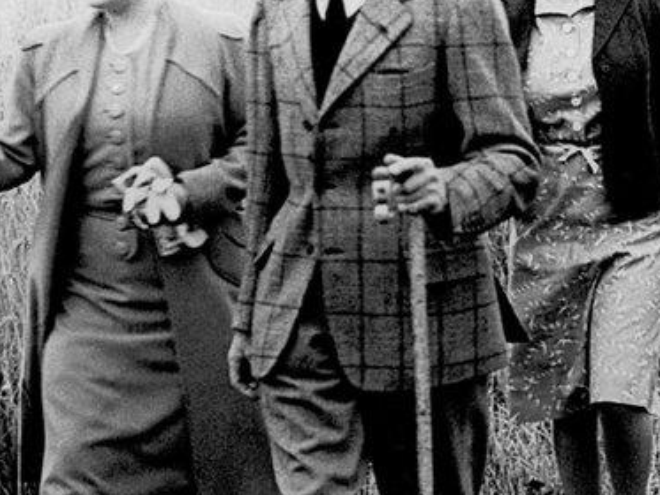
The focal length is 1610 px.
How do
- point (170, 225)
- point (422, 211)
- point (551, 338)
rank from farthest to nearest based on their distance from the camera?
point (551, 338), point (170, 225), point (422, 211)

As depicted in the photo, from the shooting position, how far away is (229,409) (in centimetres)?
421

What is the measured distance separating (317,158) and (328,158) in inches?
1.0

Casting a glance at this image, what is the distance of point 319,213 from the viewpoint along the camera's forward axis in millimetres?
3544

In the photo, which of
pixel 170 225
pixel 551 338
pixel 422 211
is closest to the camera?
pixel 422 211

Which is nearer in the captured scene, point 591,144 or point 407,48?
point 407,48

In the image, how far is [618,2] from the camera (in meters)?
4.75

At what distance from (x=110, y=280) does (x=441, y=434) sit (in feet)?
3.37

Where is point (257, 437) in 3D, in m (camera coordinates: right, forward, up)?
(-0.19, 4.23, -0.50)

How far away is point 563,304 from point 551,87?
642 millimetres

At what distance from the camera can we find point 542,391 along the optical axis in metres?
4.86

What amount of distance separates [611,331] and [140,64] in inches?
61.8

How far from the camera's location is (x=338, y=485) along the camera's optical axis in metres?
3.50

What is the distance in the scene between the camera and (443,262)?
3.59m

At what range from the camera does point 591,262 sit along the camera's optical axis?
187 inches

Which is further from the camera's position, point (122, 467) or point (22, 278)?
point (22, 278)

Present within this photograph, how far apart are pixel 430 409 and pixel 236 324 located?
493 mm

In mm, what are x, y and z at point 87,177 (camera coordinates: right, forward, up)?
(-634, 4190, 183)

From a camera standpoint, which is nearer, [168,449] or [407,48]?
[407,48]

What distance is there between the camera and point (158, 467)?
420cm

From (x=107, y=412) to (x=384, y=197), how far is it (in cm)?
128

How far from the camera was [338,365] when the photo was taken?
11.7 feet

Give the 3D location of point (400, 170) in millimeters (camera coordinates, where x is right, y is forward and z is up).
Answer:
(139, 3208, 152)
